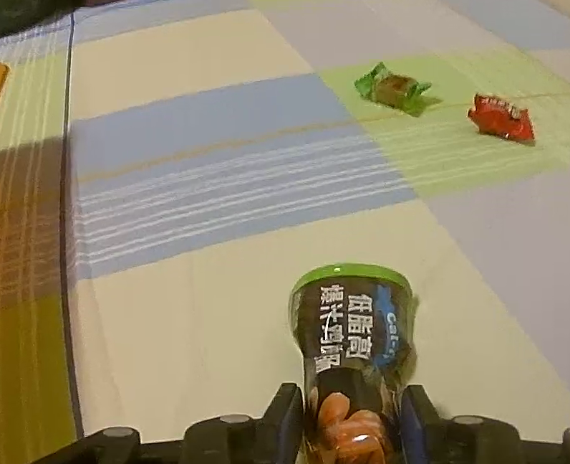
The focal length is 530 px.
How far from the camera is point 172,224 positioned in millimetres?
251

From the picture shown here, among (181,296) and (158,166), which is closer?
(181,296)

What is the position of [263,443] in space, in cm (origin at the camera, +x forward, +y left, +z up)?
(10.2, 0.5, -4.2)

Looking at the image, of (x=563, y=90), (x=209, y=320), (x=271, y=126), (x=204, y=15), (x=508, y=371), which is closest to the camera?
(x=508, y=371)

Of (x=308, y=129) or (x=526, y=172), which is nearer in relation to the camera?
(x=526, y=172)

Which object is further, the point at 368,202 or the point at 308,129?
the point at 308,129

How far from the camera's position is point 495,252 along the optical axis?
226 millimetres

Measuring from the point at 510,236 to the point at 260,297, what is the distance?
0.119m

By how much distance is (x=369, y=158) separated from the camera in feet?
0.923

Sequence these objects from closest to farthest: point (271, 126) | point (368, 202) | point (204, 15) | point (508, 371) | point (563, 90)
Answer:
point (508, 371)
point (368, 202)
point (271, 126)
point (563, 90)
point (204, 15)

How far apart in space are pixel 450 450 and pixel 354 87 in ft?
0.872

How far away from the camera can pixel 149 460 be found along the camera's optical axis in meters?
0.092

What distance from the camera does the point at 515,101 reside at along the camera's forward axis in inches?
12.81

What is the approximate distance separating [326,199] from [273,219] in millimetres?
29

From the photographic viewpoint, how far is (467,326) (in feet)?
0.649

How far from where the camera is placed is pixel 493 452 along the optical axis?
82 mm

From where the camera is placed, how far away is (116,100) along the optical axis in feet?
1.139

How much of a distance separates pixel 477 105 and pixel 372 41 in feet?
0.451

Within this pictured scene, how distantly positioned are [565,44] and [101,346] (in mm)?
430

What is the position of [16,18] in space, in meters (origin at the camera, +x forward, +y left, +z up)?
(0.468, 0.281, 0.219)

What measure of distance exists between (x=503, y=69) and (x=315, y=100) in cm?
14.9

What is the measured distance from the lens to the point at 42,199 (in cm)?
27.5

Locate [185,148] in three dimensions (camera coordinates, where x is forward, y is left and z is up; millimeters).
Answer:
(298, 57, 48)
